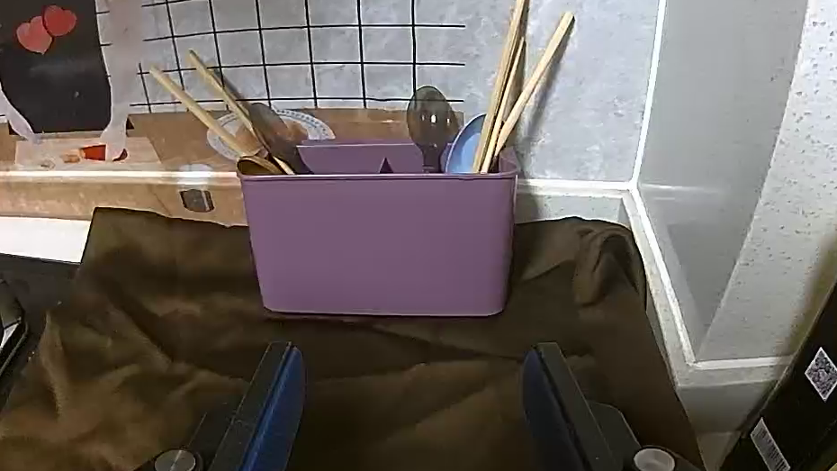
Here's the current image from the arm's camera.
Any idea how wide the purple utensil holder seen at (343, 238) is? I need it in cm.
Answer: About 18.1 centimeters
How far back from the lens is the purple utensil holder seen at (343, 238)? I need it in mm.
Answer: About 369 millimeters
